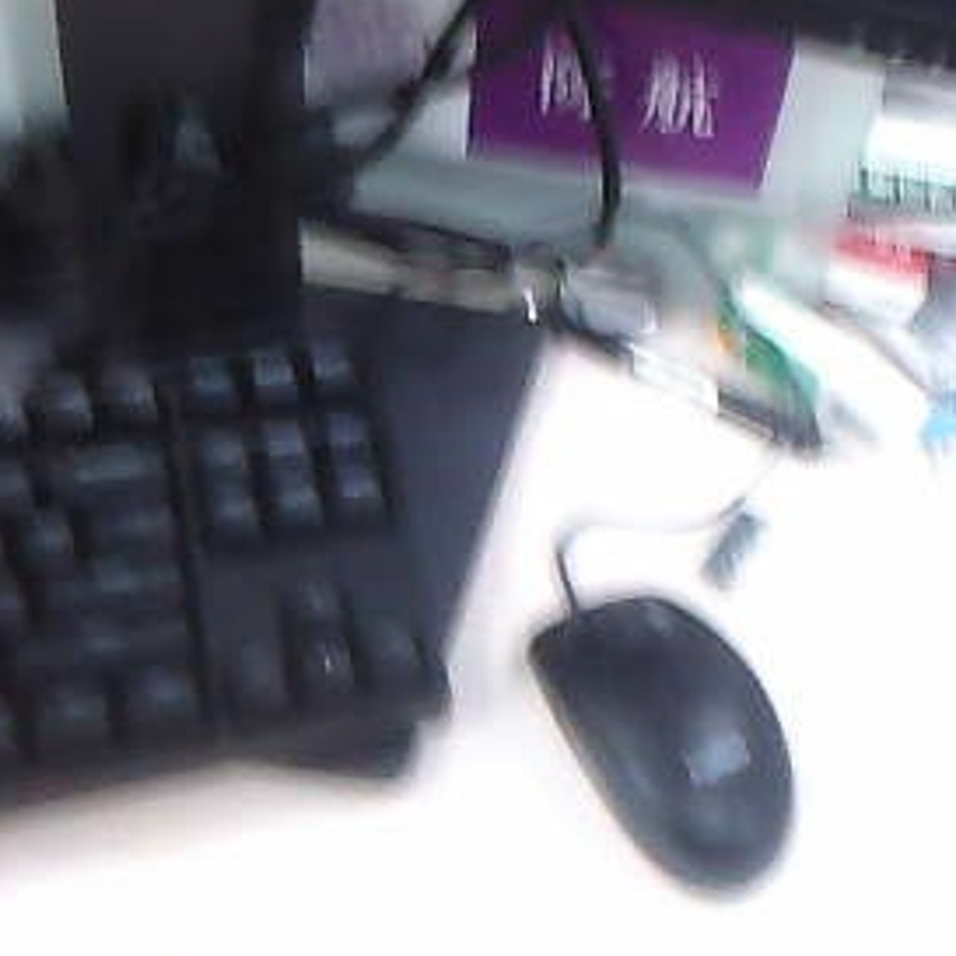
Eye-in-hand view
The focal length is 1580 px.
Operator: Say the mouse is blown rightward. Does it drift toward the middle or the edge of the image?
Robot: The edge
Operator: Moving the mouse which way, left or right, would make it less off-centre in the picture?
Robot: Left
